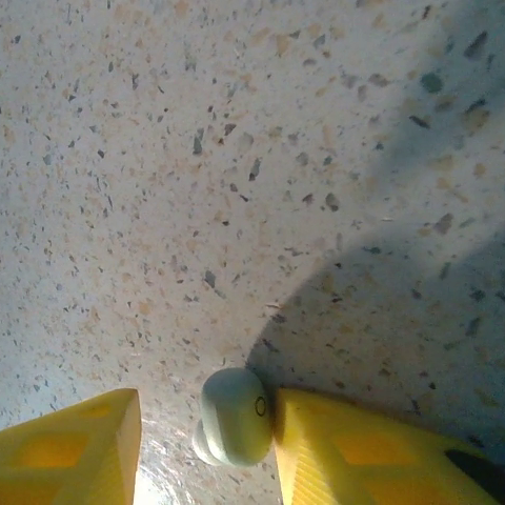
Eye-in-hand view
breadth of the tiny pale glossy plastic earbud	1.6 centimetres.
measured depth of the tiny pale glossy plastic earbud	8.9 centimetres.
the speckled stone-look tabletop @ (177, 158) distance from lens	9.9 centimetres.
